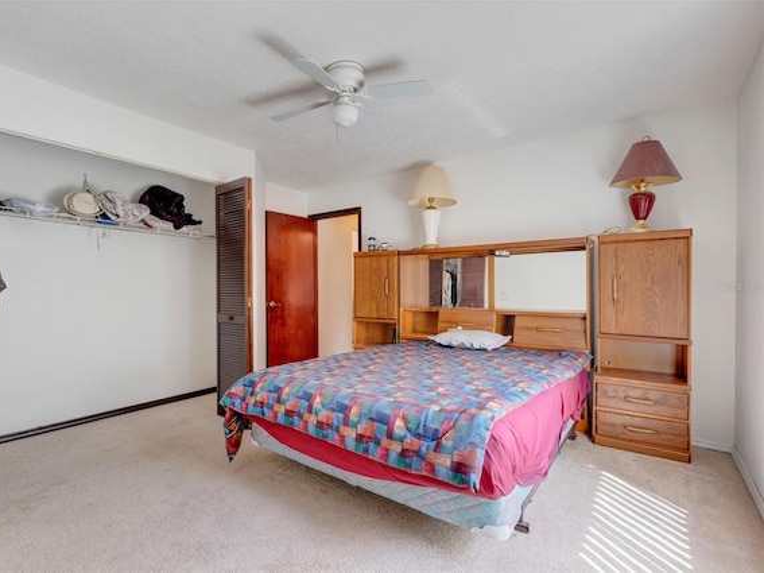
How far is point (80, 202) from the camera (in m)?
3.391
